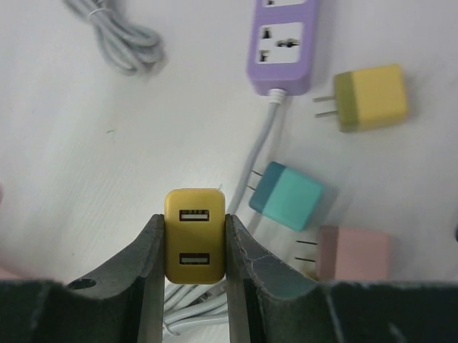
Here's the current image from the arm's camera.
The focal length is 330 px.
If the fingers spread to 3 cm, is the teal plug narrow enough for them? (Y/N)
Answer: N
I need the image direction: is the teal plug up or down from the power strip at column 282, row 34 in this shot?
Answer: down
